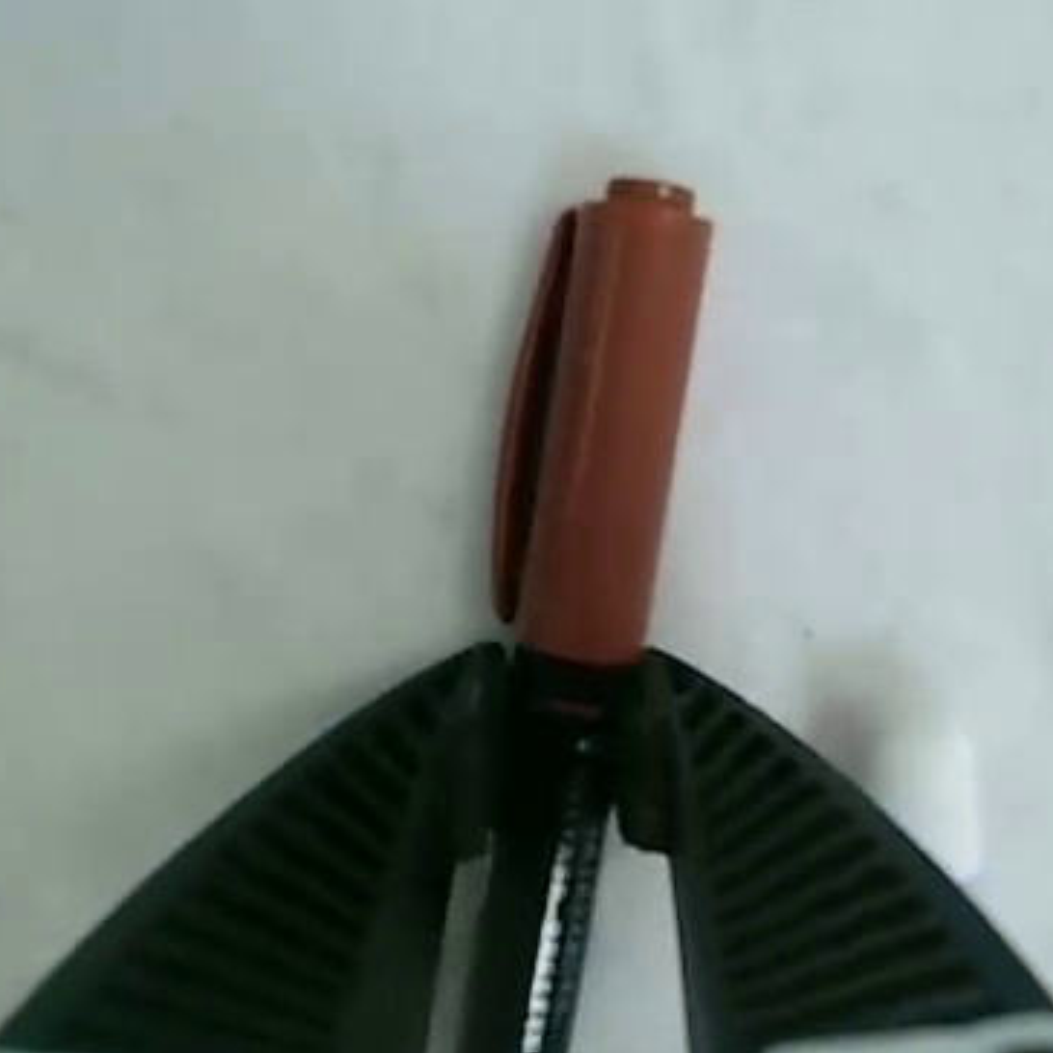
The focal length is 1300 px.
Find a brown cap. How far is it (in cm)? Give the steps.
Position in the image: (606, 351)
Edges: (555, 655), (631, 181)
Size in pixels = √((631 - 555)² + (655 - 181)²) = 480 px
Physical size ≈ 4.6 cm
Depth = focal length · physical size / size in pixels = 1300 · 4.6 / 480 = 12.5 cm
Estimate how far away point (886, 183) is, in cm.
13.1
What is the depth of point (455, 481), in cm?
13.4
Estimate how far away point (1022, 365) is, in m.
0.13
